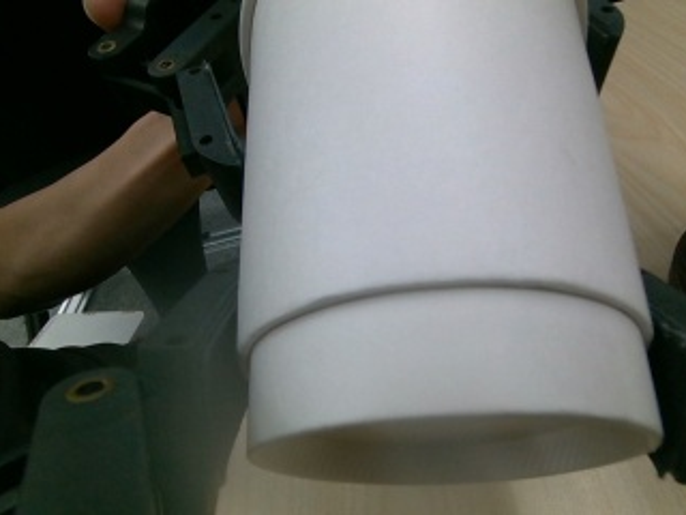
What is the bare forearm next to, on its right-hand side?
Dark jointed gripper parts
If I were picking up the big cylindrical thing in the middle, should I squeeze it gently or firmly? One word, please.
Gently
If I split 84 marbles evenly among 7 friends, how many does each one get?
Each friend gets 12 marbles.
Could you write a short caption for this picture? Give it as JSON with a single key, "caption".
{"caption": "A plain white cylinder seen up close between dark mechanical fingers"}
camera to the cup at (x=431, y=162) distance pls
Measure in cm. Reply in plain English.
It's 5.8cm away.
